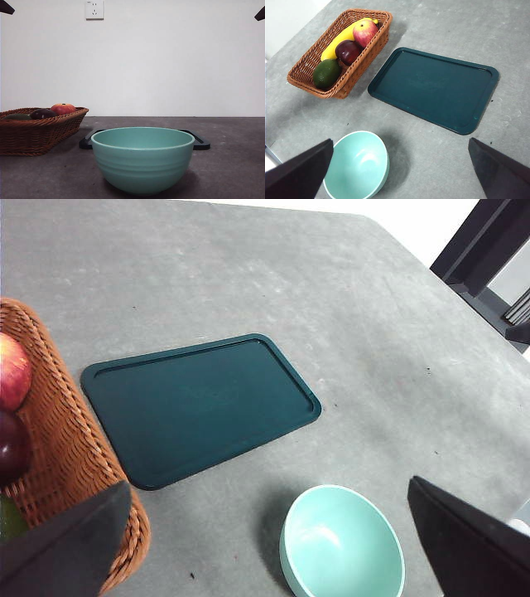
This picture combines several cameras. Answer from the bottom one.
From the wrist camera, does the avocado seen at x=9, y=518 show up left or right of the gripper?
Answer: left
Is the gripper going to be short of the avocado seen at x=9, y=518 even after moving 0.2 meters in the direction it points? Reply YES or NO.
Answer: NO
